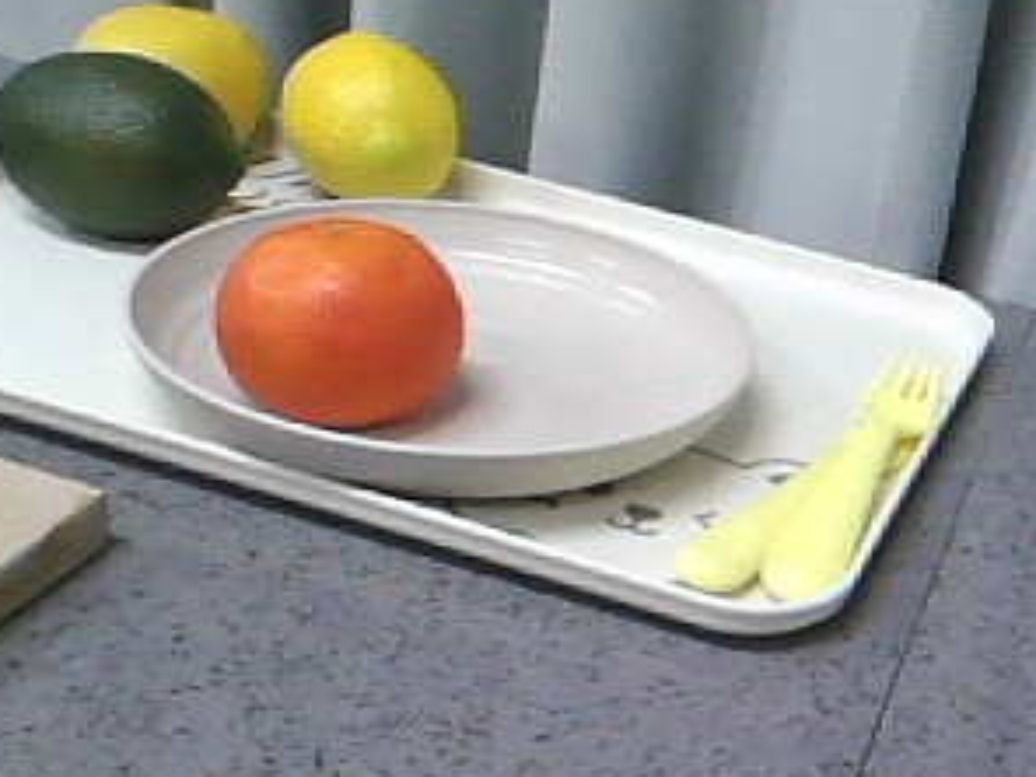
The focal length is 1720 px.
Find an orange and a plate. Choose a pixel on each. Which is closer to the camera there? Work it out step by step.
Orange: pixel (341, 323), depth ≈ 49.7 cm
Plate: pixel (614, 355), depth ≈ 61.4 cm
Comparison: 49.7 < 61.4
Closer: orange
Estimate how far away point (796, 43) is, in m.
0.714
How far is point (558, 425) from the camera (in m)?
0.562
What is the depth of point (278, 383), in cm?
50.0
